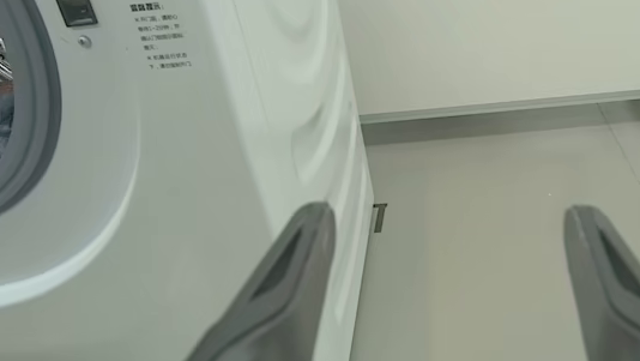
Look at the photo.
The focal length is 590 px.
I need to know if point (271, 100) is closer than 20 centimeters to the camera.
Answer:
nope
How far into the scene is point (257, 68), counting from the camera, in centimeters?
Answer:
49.7 centimeters.
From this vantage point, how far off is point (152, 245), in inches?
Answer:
Around 20.7 inches.
